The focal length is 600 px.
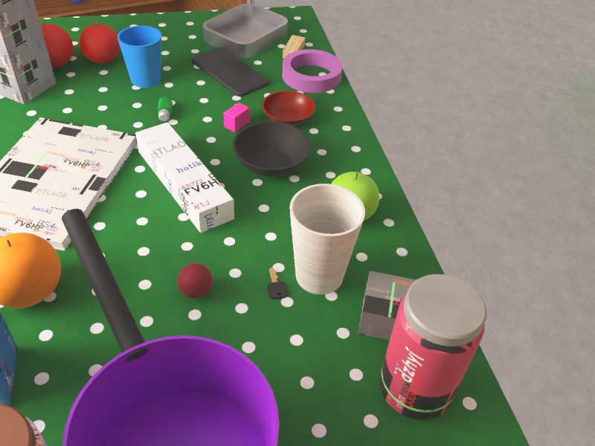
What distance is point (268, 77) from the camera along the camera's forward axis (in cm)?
103.1

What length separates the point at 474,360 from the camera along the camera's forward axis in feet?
2.13

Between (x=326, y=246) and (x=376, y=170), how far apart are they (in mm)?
274

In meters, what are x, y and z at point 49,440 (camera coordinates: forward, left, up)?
(0.563, 0.233, -0.205)

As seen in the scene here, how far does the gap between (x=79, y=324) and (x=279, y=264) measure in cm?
23.7

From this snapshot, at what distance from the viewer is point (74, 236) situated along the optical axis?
0.59 metres

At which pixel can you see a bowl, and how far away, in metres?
(288,107), 0.963 metres

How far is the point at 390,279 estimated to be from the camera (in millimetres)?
669

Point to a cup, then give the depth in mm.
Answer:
(142, 56), 940 mm

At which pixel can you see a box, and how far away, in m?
(185, 177), 0.782 m

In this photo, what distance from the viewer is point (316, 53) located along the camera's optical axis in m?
1.05

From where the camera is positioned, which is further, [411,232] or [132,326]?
[411,232]

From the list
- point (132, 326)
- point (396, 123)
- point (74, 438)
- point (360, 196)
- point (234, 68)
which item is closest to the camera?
point (74, 438)

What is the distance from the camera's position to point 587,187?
7.396 ft

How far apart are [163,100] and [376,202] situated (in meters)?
0.39

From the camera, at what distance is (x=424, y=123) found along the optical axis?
2.49 m

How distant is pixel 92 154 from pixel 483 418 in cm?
60.6

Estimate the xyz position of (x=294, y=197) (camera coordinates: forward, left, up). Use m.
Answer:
(0.654, 0.003, 0.028)

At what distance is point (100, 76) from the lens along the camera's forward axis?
3.299 ft

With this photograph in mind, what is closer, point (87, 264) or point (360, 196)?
point (87, 264)
